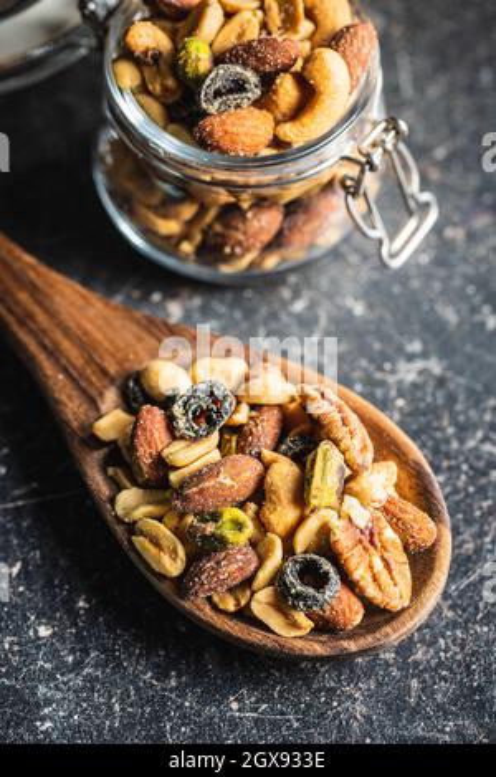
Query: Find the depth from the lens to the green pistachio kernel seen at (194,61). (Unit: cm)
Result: 39 cm
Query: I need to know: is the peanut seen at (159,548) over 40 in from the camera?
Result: no
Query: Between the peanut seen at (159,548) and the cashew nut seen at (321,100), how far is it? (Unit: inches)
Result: 5 in
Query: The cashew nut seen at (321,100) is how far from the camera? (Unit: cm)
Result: 39 cm
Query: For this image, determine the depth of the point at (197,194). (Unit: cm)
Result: 41 cm
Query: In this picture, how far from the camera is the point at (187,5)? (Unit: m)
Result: 0.40 m
